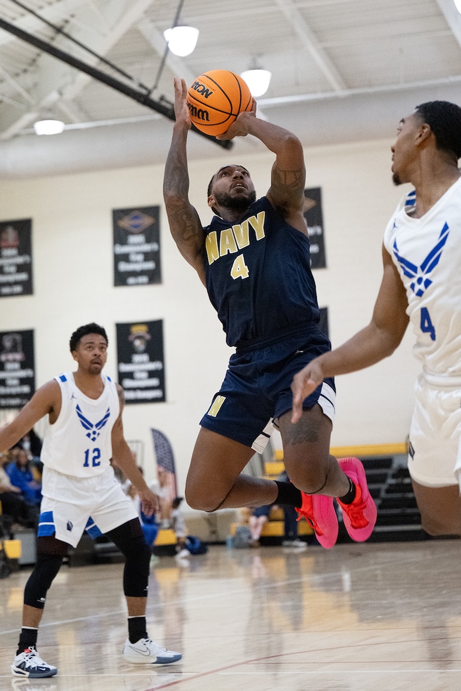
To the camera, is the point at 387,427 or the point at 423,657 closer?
the point at 423,657

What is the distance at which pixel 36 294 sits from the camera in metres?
18.5

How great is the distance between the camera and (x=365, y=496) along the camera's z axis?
477cm

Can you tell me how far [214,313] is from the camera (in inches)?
695

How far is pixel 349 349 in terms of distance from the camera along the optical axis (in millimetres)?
3201

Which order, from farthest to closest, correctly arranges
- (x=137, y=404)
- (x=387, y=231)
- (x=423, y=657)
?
(x=137, y=404) > (x=423, y=657) > (x=387, y=231)

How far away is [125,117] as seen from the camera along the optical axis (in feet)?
57.0

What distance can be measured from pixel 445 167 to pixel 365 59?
12851 millimetres

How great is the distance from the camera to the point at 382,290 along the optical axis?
3.27 metres

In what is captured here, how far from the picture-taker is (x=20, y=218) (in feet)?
61.3

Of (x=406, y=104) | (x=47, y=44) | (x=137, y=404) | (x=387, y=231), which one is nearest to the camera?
(x=387, y=231)

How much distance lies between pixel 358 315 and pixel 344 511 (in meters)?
12.1

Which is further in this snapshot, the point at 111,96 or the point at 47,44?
the point at 111,96

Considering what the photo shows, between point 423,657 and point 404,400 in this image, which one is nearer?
point 423,657

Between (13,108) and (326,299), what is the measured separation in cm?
691

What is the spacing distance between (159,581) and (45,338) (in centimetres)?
870

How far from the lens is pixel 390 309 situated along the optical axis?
128 inches

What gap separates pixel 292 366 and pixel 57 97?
12.0 metres

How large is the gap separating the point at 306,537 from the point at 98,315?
6.20m

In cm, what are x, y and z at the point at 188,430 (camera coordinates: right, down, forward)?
(-82, 166, 1736)

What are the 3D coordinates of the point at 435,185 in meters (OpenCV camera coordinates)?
(0.74, -0.57, 3.19)

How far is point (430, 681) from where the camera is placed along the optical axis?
13.4ft

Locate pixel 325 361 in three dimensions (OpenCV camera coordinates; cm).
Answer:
(34, 6, 317)
